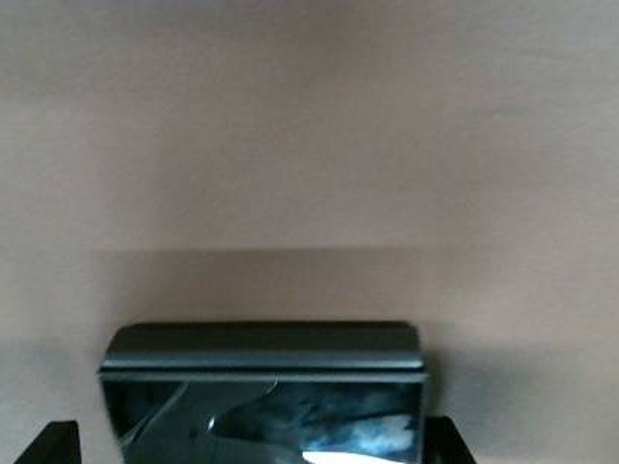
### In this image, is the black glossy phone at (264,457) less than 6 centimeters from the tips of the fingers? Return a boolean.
true

